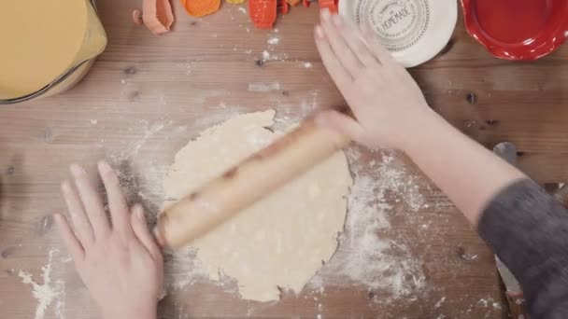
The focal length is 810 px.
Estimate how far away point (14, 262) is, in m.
0.940
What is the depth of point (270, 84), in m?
0.951
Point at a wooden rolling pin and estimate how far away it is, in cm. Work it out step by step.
Position in the image: (248, 183)
Edge pixels: (156, 237), (337, 132)
Size in the image = √((337 - 156)² + (237 - 132)²) = 209 px
True size ≈ 23.5 cm
Depth = focal length × true size / size in the image = 810 × 23.5 / 209 = 91.1 cm
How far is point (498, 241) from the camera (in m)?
0.768
